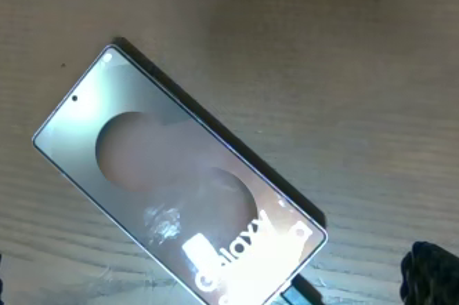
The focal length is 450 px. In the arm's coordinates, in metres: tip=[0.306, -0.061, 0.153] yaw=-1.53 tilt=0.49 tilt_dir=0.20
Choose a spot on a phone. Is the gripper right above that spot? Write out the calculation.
Phone: pixel (152, 159)
Where the gripper would land: (234, 178)
Offset right in the image ≈ -0.046 m
Offset up in the image ≈ 0.010 m
Image right, in the arm's axes = (cos(yaw), sin(yaw)) = (cos(-1.53), sin(-1.53)) = (0.041, -0.999)
Image up, in the arm's axes = (-sin(yaw), cos(yaw)) = (0.999, 0.041)
Move = offset right × image right + offset up × image up = -0.046 × (0.041, -0.999) + 0.010 × (0.999, 0.041) = (0.008, 0.046) m
New position = tip + move = (0.306, -0.061) + (0.008, 0.046) = (0.314, -0.015) m
Distance to move = √(0.008² + 0.046²) = 0.047 m
Lined up (within 0.02 m)? 0.047 ≥ 0.02, so no
